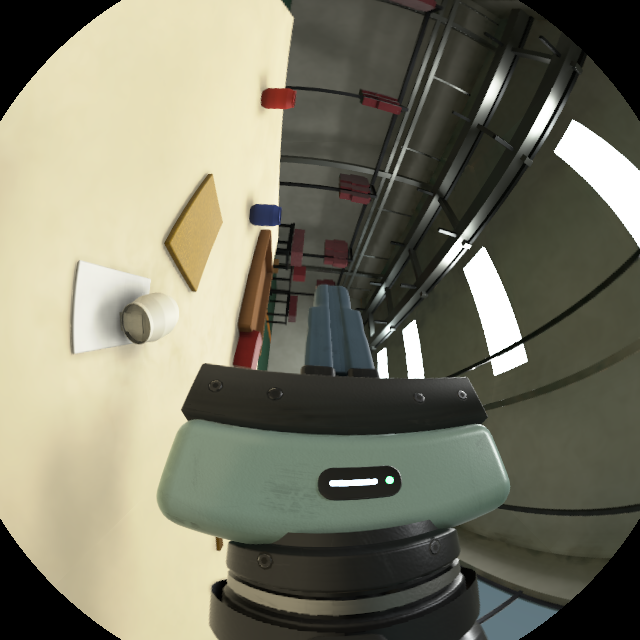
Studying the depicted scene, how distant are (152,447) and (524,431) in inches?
155.91

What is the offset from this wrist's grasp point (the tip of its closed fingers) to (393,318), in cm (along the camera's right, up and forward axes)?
(188.9, 2.8, 549.3)

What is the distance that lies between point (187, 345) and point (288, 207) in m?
6.927

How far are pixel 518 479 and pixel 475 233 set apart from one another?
154.99 inches

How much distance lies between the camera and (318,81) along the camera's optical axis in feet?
9.550

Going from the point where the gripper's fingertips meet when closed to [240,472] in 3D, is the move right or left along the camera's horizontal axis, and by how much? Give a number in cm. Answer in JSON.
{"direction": "left", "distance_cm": 2.4}

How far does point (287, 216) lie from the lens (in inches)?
257.22

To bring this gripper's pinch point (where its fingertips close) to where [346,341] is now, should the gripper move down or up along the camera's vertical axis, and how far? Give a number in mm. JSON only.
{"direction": "down", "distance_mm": 20}

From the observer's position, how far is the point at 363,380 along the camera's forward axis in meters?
0.068

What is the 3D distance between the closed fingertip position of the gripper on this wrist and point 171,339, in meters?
0.179

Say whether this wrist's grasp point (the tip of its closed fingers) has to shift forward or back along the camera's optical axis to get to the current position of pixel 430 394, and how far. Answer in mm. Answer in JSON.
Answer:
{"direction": "back", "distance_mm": 89}

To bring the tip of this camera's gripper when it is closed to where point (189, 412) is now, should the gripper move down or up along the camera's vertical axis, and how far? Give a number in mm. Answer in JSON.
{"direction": "down", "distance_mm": 36}

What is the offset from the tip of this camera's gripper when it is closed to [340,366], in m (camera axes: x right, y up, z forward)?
(0.002, -0.029, -0.067)

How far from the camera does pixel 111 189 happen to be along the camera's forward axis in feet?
0.283

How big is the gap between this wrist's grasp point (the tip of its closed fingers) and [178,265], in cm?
17.0

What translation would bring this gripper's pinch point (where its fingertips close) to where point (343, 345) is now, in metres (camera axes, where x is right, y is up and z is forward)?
(0.004, -0.022, -0.057)

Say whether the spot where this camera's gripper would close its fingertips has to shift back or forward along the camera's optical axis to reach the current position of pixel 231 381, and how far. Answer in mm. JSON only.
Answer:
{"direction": "back", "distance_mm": 91}

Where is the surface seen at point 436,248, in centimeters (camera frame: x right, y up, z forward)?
(292.0, 179.2, 498.5)

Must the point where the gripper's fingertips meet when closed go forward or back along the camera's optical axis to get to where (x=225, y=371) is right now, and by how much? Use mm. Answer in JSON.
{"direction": "back", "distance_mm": 89}

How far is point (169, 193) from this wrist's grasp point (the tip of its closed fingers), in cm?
18.6
